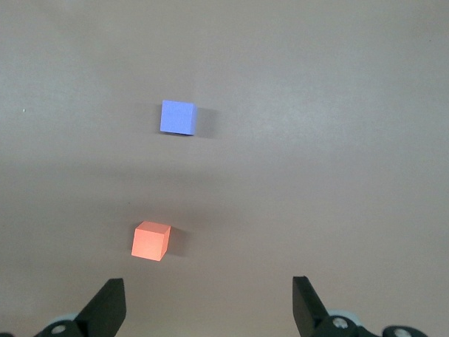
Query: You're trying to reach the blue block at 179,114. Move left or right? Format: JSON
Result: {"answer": "left"}
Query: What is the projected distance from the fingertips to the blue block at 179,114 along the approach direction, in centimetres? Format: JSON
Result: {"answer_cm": 41.1}
